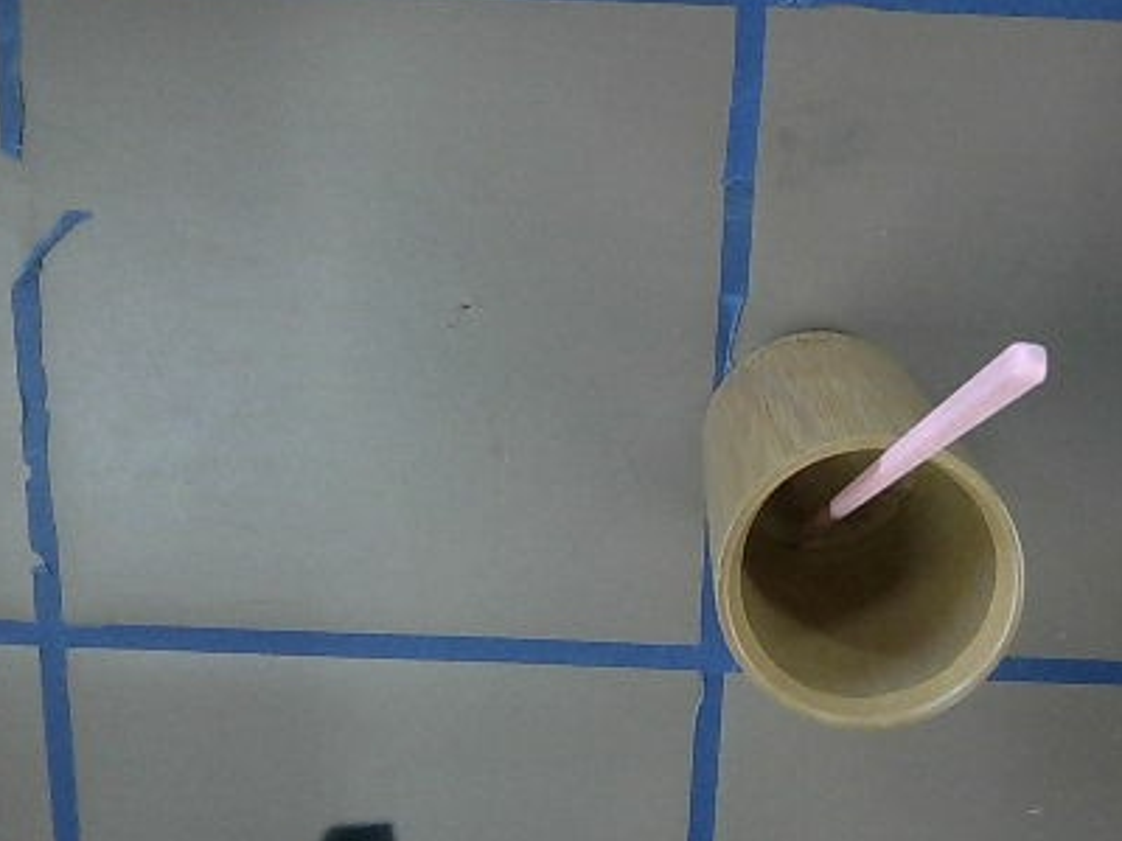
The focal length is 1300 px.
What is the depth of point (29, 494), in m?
0.463
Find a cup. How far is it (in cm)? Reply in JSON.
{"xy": [868, 618], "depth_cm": 39.6}
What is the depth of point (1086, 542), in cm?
47.0
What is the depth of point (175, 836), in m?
0.498
